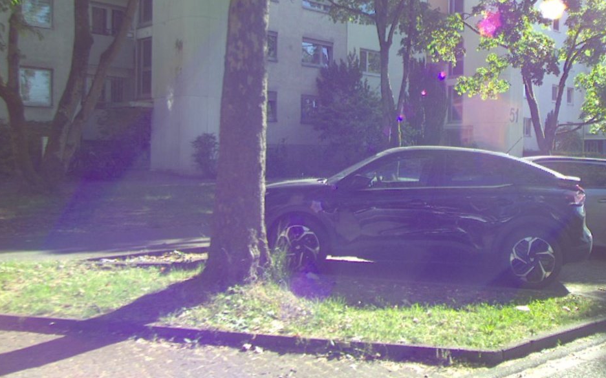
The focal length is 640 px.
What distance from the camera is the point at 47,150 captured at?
47.4ft

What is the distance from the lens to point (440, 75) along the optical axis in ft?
106

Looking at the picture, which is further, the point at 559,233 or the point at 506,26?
the point at 506,26

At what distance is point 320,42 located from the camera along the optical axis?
32.4m

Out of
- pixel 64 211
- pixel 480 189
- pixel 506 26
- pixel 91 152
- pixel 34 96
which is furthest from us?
pixel 34 96

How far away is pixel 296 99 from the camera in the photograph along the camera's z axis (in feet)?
103

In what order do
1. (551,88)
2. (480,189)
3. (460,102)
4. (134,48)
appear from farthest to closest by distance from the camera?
(551,88) > (460,102) > (134,48) > (480,189)

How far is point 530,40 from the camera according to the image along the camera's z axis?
885 inches

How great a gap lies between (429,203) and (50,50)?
2016 centimetres

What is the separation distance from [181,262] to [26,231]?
11.6 ft

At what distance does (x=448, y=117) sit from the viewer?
39801mm

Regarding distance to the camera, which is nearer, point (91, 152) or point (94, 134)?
point (91, 152)

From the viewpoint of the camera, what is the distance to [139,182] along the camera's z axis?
1699 centimetres

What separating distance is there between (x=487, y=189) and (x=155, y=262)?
12.5 ft

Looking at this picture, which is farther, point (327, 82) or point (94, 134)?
point (327, 82)

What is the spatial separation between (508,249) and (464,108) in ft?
108

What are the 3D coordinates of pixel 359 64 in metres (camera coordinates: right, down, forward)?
(2.83, -5.96, 31.67)

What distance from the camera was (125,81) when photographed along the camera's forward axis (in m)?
26.3

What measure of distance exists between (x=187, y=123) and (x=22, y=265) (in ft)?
53.6

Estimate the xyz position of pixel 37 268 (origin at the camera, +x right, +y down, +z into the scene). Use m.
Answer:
(-2.81, 0.81, 7.14)

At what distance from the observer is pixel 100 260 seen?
749 centimetres

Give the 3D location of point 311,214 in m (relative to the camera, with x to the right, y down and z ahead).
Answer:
(0.11, 0.30, 7.78)

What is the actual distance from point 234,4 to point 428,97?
2709 centimetres
